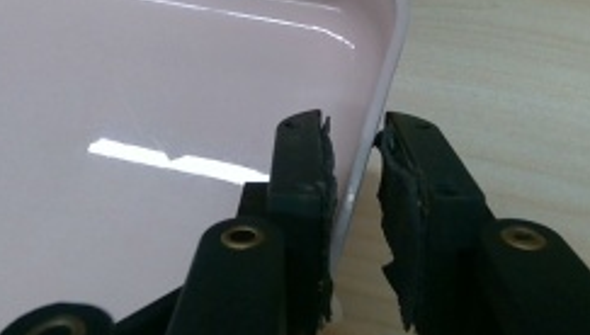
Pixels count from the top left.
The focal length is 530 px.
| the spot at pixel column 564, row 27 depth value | 19.9 centimeters |
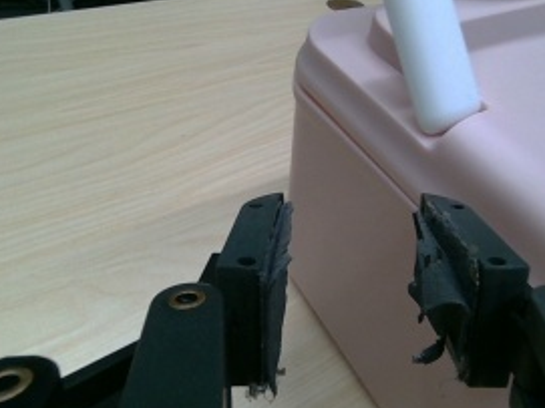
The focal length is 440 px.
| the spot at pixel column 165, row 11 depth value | 49.5 centimeters |
